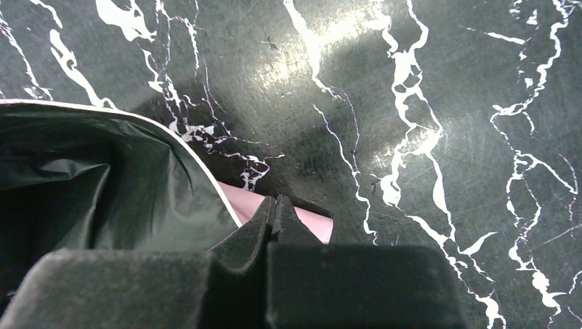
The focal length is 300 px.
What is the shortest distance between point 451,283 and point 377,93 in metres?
0.146

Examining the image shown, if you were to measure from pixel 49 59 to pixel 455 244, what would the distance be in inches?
11.36

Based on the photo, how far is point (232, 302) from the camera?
1.90 inches

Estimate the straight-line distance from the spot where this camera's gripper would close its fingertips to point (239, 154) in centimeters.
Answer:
5.6

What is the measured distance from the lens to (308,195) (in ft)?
0.632

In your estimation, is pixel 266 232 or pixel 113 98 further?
pixel 113 98

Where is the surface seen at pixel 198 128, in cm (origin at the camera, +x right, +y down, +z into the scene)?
(-6.0, -2.5, 19.1)

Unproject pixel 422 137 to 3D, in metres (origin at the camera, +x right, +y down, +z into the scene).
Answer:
(0.074, -0.017, 0.168)

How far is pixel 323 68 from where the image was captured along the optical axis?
16.5 cm

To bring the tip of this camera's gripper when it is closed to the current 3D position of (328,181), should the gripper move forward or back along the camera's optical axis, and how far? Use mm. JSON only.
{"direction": "forward", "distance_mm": 38}

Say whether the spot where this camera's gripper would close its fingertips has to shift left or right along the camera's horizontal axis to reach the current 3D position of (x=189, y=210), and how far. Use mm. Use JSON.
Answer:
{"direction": "left", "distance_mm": 52}

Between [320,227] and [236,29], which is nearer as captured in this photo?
[236,29]

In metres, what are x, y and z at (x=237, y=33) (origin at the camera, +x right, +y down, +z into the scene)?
(-0.031, -0.076, 0.167)

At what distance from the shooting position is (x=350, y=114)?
0.171m

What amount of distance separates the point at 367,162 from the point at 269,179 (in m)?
0.063

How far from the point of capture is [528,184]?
0.166 m

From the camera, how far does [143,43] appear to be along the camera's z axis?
0.178 metres

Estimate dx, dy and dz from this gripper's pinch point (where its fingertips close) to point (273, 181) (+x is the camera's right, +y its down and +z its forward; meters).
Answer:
(-0.004, -0.008, 0.045)

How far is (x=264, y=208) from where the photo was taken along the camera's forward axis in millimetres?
123

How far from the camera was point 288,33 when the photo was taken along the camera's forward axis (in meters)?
0.162

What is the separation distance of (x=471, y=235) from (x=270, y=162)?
13.3 cm

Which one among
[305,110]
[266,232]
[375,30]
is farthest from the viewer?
[305,110]

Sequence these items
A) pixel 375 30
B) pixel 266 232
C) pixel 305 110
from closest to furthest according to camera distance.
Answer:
pixel 266 232
pixel 375 30
pixel 305 110

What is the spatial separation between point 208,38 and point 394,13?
10.2cm

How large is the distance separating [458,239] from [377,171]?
0.068 meters

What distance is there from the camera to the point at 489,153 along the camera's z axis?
165mm
